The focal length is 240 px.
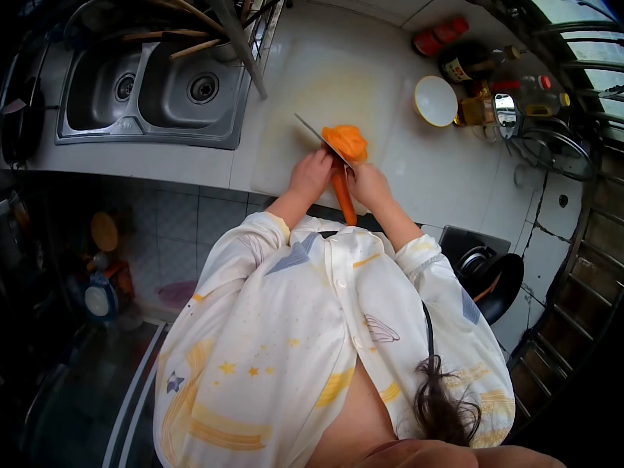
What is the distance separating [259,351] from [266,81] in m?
0.54

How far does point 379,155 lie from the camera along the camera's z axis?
55.6 cm

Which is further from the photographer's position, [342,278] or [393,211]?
[393,211]

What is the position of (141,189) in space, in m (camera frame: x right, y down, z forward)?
(-1.027, -0.263, 1.154)

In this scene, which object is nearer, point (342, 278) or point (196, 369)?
point (196, 369)

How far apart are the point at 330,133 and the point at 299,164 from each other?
0.360 feet

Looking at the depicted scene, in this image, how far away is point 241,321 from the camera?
0.21 meters

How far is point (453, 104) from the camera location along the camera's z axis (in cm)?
46.2

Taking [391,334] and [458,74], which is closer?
[391,334]

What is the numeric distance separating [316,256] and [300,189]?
0.16 metres

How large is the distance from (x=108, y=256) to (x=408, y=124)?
65.34 inches

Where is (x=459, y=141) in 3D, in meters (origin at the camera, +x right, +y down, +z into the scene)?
(0.431, -0.269, 0.565)

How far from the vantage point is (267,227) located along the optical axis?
35.3 centimetres

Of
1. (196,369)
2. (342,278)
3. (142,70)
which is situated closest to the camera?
(196,369)

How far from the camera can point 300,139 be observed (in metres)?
0.52

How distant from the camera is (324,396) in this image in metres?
0.17

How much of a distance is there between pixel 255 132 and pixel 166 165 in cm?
25.2

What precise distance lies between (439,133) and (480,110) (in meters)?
0.14

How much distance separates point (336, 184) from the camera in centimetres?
52.0

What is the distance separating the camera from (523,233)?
2.265ft

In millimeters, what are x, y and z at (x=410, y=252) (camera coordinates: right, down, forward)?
(168, 33, 383)

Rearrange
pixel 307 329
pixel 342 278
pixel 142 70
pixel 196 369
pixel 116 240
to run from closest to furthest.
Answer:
pixel 196 369 → pixel 307 329 → pixel 342 278 → pixel 142 70 → pixel 116 240

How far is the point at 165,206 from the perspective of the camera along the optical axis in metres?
1.23
